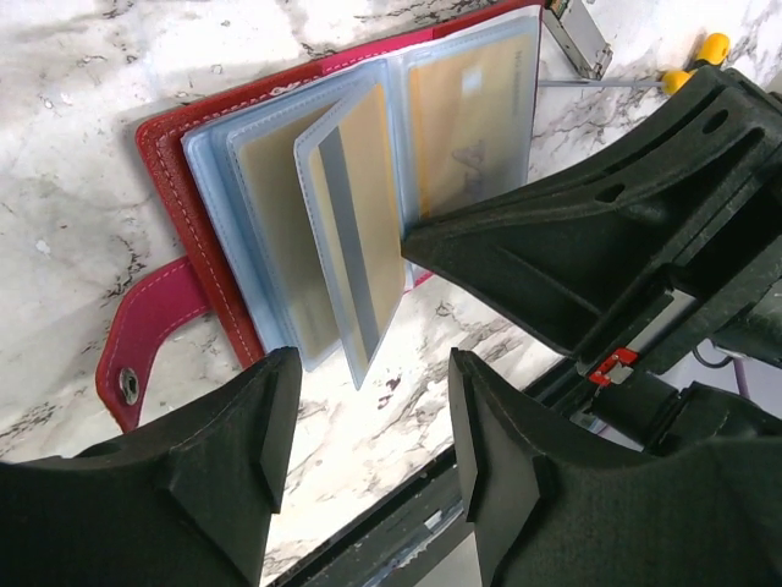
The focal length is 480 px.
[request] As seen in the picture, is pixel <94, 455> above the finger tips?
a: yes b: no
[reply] b
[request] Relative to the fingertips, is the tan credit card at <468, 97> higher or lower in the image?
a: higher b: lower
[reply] a
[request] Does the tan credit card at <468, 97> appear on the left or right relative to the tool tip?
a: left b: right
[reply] b
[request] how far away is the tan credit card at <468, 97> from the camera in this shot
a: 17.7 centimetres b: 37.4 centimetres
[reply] a
